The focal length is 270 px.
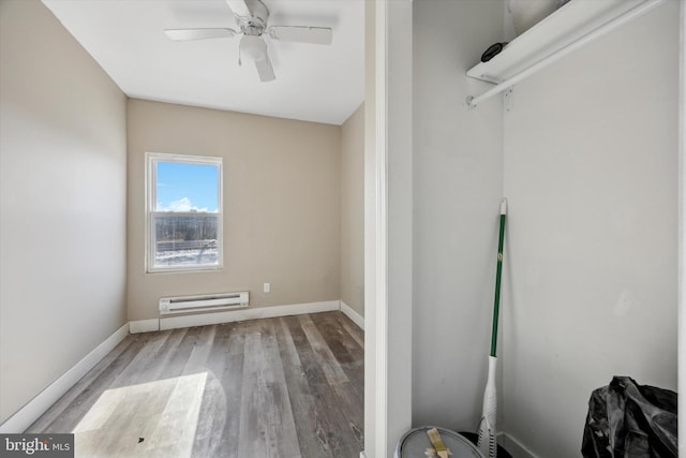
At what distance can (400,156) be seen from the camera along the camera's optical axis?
41.7 inches

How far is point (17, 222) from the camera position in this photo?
1552 millimetres

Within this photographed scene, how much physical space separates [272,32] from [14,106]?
157 centimetres

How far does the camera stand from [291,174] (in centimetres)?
355

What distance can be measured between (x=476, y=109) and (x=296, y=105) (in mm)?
2384

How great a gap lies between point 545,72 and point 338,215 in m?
2.80

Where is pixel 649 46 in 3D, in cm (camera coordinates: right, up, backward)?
(102, 61, -89)

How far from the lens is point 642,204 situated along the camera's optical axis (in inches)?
35.6

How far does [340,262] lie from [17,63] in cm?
322

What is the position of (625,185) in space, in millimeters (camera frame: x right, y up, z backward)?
(1002, 156, -945)

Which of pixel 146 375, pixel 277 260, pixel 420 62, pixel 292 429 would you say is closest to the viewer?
pixel 420 62

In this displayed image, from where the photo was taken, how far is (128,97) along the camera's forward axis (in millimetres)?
2900

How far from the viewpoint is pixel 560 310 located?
1.15 metres

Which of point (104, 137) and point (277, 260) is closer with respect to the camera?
point (104, 137)

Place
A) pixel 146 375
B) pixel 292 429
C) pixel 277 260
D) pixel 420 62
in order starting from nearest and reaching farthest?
pixel 420 62 → pixel 292 429 → pixel 146 375 → pixel 277 260

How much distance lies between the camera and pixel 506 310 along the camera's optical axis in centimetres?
135

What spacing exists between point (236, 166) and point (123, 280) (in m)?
1.73

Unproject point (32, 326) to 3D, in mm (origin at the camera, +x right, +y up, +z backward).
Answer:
(-1927, -606, -1654)

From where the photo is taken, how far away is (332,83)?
8.75 ft

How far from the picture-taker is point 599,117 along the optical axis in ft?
3.33

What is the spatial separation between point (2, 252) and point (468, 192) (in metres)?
2.49

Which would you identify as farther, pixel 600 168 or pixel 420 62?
pixel 420 62
